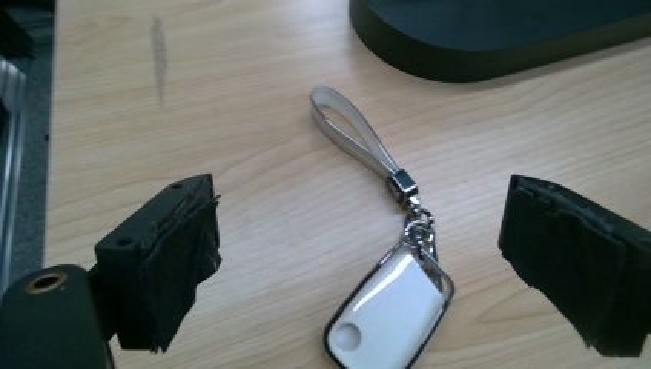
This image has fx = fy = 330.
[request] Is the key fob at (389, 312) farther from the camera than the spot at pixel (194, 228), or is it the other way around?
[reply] the key fob at (389, 312)
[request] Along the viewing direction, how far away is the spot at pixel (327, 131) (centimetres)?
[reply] 21.0 cm
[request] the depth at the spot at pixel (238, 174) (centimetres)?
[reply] 20.2 cm
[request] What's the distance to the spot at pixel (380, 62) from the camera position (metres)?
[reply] 0.242 m
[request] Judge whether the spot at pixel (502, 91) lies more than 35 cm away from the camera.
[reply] no
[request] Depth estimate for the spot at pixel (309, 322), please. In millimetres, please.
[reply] 167 mm
